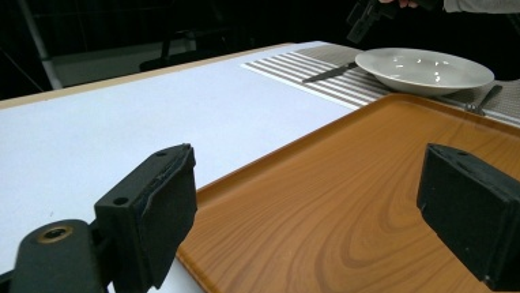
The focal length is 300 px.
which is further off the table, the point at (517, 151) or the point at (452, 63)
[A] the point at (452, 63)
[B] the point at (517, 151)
A
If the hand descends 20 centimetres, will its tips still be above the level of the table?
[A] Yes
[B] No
B
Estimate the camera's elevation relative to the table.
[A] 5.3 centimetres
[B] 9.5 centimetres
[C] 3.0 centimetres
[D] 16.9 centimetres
D
